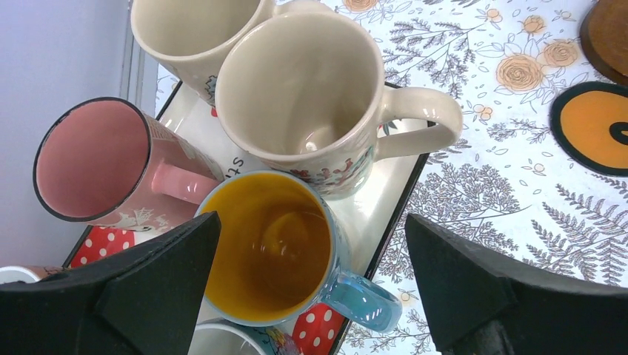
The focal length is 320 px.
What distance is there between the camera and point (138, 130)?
23.0cm

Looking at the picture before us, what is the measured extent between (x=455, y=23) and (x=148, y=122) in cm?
30.0

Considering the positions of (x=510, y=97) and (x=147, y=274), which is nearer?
(x=147, y=274)

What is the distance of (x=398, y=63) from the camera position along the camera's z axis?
31.8 cm

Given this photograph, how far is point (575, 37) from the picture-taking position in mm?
292

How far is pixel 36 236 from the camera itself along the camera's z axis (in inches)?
11.82

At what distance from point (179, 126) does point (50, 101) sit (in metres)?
0.136

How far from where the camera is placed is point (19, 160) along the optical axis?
0.293 meters

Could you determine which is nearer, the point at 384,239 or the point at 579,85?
the point at 384,239

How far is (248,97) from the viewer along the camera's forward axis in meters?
0.197

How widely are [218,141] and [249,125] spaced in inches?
5.55

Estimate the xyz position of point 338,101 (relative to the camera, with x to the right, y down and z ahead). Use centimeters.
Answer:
(1.9, -6.4, 25.7)

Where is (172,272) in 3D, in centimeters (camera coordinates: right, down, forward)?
(-4.6, 2.9, 10.1)

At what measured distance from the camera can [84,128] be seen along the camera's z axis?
0.223 metres

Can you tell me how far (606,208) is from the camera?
25.0cm

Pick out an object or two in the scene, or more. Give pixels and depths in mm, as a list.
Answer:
- tray (367,212): 279 mm

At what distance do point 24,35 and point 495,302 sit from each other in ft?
1.456

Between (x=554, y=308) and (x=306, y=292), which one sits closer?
(x=554, y=308)
